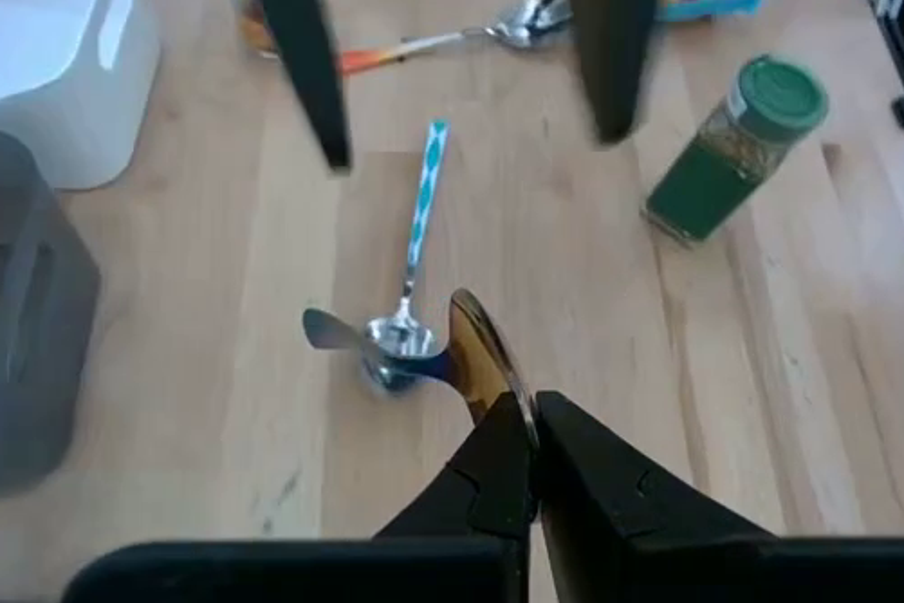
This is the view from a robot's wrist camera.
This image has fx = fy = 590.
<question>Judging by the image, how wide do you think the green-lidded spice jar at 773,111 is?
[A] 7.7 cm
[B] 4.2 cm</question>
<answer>B</answer>
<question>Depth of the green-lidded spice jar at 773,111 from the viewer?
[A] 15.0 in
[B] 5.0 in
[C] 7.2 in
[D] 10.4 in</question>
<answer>D</answer>
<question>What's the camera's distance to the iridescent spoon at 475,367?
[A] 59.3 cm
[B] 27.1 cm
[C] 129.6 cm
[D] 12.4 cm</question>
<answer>D</answer>
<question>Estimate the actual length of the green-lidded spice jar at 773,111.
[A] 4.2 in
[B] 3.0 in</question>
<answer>A</answer>
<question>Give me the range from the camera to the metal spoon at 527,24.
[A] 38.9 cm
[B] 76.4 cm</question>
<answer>A</answer>
